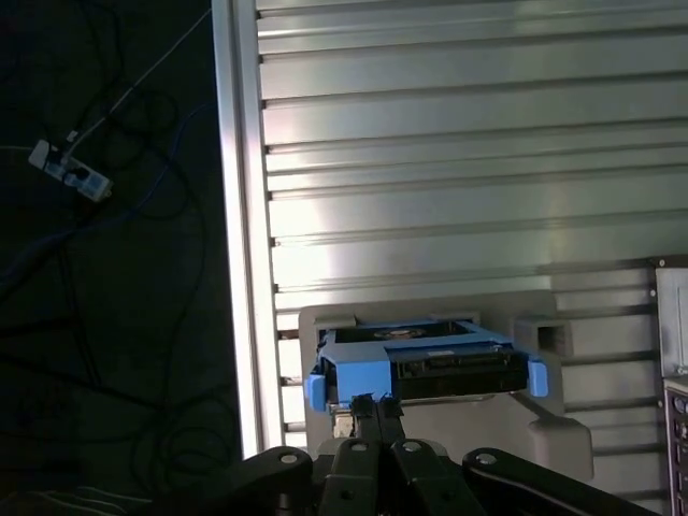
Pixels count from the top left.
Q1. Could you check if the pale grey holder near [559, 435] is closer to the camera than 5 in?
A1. nope

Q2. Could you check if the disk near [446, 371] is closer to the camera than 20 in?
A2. yep

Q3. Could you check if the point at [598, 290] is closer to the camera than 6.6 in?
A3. nope

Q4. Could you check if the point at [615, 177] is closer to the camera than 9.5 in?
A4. nope

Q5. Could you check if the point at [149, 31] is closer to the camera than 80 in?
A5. yep

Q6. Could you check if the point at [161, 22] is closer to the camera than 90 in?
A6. yep

